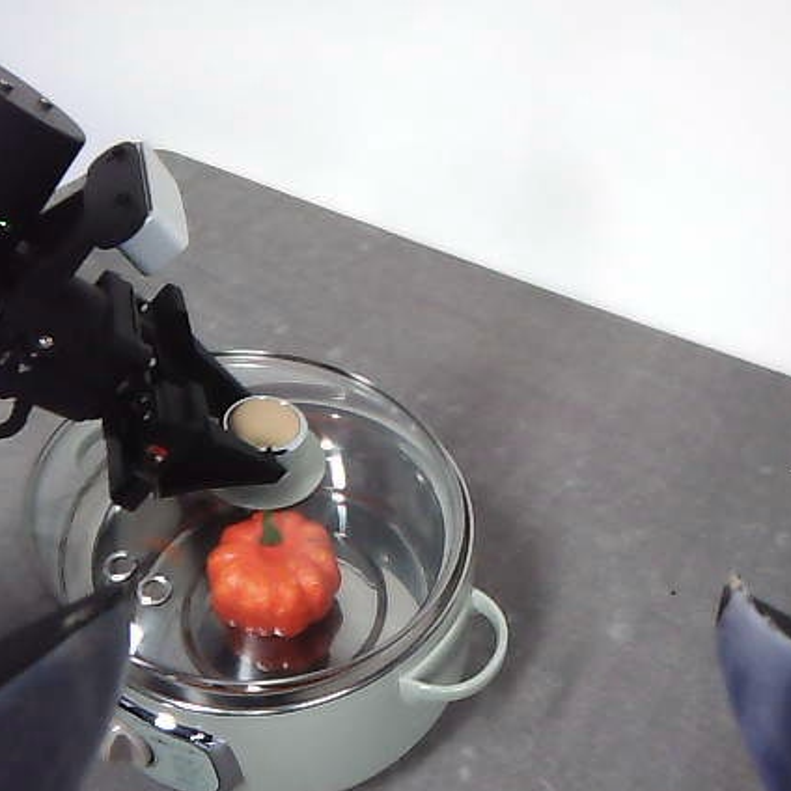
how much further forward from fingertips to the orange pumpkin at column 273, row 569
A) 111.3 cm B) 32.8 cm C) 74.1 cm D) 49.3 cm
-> B
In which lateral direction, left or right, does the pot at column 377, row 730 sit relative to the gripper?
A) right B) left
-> B
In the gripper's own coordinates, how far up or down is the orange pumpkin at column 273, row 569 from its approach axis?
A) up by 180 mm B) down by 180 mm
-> B
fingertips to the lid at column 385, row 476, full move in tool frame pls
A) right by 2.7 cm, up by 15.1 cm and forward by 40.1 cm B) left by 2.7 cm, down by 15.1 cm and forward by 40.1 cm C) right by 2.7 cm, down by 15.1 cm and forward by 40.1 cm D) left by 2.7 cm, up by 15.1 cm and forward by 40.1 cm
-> B
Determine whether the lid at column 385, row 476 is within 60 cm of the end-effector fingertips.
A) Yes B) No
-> A
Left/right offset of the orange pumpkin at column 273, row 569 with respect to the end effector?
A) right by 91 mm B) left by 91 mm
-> B
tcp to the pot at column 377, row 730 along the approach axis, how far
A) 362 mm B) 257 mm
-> B
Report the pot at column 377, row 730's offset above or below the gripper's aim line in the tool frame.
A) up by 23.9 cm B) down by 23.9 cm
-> B
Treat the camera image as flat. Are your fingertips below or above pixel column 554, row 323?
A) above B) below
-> B
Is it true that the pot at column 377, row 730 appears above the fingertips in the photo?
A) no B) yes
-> A
